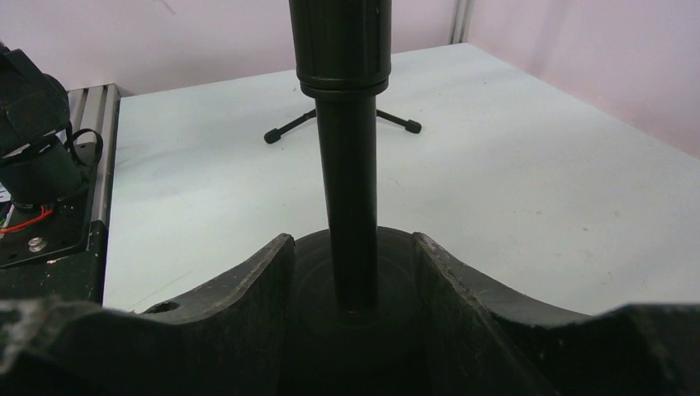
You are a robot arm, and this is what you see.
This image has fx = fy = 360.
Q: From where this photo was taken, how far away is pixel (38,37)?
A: 53.9 centimeters
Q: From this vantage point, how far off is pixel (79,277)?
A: 31.4 centimeters
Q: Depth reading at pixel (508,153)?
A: 47.1 centimeters
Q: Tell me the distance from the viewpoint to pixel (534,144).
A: 48.8 centimeters
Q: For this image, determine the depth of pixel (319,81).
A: 9.3 centimeters
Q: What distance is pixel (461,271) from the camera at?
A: 10.0 centimeters
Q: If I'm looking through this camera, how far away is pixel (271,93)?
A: 59.8 centimeters
